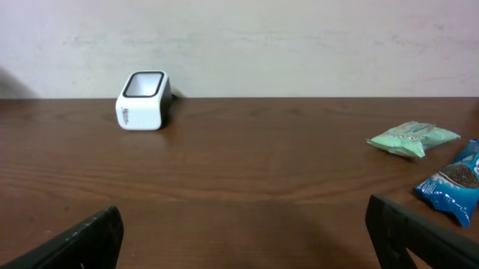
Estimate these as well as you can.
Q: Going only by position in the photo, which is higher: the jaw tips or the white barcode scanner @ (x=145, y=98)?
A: the white barcode scanner @ (x=145, y=98)
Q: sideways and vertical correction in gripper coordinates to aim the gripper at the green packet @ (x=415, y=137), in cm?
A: right: 27.1 cm, down: 8.7 cm
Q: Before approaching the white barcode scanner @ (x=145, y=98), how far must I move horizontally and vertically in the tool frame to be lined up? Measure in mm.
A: left: 173 mm, down: 56 mm
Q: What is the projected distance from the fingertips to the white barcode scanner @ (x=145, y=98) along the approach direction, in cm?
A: 36.3 cm
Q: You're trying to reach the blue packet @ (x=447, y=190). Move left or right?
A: right
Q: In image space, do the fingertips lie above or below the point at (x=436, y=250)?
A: above
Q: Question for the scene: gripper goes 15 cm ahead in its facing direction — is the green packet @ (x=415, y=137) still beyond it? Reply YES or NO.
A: YES
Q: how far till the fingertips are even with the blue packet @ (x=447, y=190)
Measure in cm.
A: 16.5 cm
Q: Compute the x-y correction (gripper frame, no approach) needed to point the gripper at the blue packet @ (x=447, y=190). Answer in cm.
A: right: 25.2 cm, down: 11.1 cm
